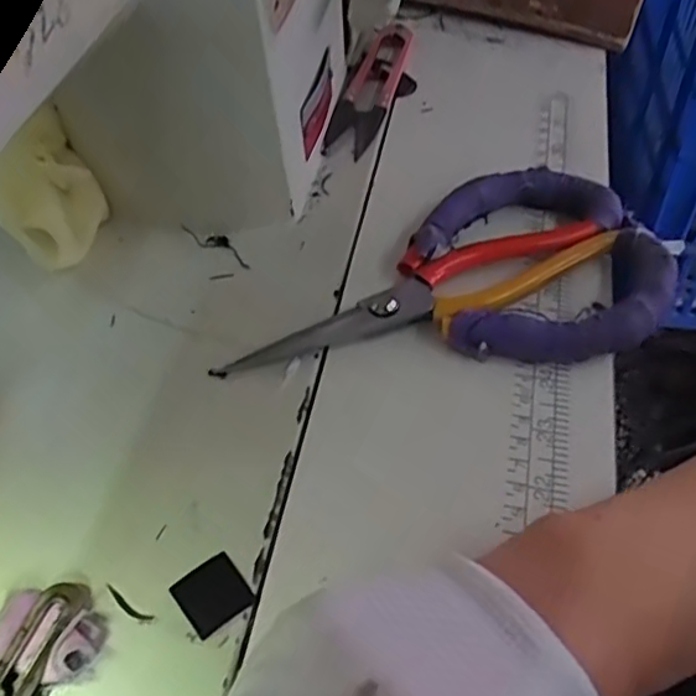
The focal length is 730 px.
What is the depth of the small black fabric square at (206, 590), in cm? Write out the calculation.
Edges: (183, 614), (241, 574)
Real span ≈ 2.4 cm
Span in pixels = √((241 - 183)² + (614 - 574)²) = 70 px
Depth = focal length · real span / span in pixels = 730 · 2.4 / 70 = 25.0 cm
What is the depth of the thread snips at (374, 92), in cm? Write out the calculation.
Edges: (410, 30), (324, 156)
Real span ≈ 8.8 cm
Span in pixels = √((410 - 324)² + (156 - 30)²) = 153 px
Depth = focal length · real span / span in pixels = 730 · 8.8 / 153 = 42.0 cm
